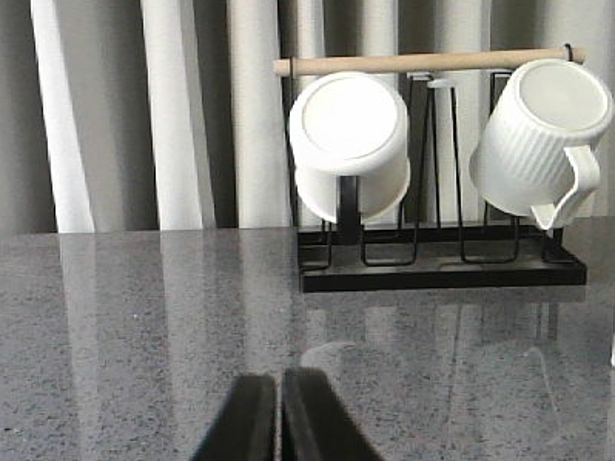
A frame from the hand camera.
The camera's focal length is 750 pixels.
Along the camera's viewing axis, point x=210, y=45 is 30.0 inches out.
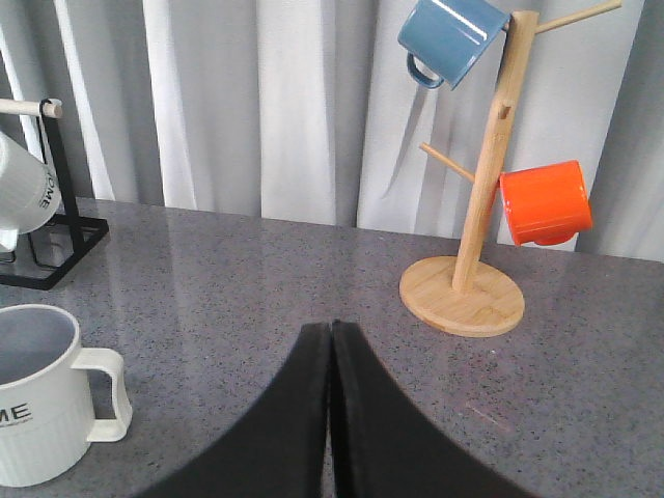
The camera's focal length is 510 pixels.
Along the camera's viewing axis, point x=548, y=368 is 18.7 inches out.
